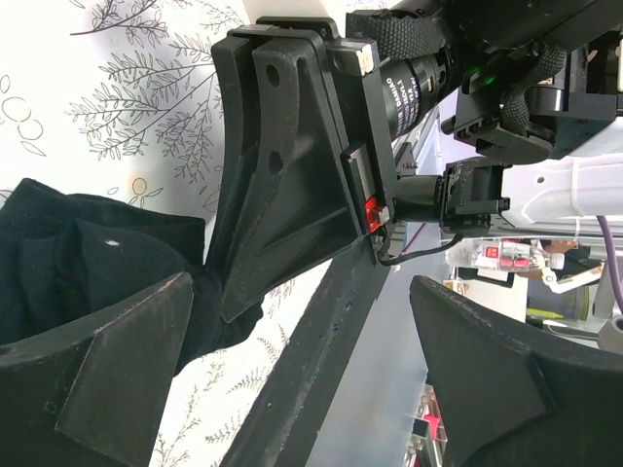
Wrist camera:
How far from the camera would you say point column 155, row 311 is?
4.5 inches
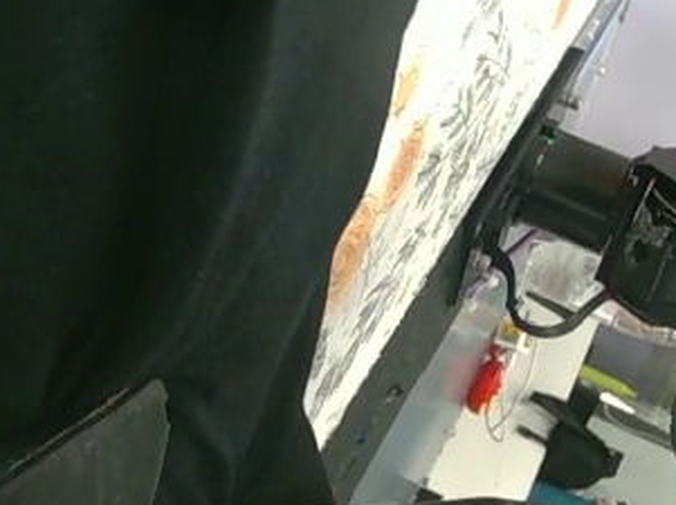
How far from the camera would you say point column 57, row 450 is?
4.4 inches
